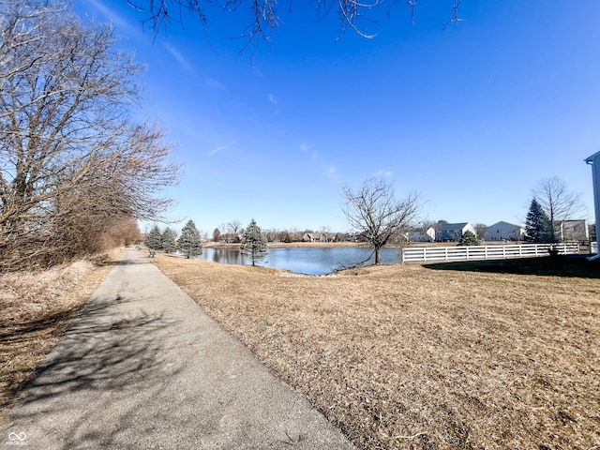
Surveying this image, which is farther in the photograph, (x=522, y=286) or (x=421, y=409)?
(x=522, y=286)

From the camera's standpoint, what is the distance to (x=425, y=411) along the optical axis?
2.22m

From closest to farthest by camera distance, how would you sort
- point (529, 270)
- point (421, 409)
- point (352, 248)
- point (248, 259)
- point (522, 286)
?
point (421, 409) → point (522, 286) → point (529, 270) → point (248, 259) → point (352, 248)

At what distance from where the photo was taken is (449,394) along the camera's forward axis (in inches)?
96.7

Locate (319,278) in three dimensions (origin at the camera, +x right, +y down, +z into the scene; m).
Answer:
(0.79, 2.21, 10.97)

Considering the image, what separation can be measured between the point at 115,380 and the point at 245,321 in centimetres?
232

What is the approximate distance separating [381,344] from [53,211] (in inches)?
247

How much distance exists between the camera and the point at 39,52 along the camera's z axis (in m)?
4.11

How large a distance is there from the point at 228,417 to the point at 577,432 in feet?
8.66

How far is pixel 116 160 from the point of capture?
4.96 m

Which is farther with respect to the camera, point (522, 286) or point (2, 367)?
point (522, 286)

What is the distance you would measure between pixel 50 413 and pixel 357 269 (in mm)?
13845

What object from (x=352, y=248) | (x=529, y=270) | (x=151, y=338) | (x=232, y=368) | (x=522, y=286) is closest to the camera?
(x=232, y=368)

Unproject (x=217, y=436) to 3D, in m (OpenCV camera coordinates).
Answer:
(-0.63, 1.60, 2.02)

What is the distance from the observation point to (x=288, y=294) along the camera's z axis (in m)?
7.29

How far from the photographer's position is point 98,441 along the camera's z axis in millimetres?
1991

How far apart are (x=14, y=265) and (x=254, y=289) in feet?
18.1

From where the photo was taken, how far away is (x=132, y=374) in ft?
9.91

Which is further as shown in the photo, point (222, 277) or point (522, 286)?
point (222, 277)

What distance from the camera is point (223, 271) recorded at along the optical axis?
47.9ft

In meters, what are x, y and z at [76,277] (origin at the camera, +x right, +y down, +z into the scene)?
(-9.21, 2.14, 11.00)

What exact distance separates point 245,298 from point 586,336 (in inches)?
251

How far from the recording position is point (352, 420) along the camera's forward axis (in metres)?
2.15
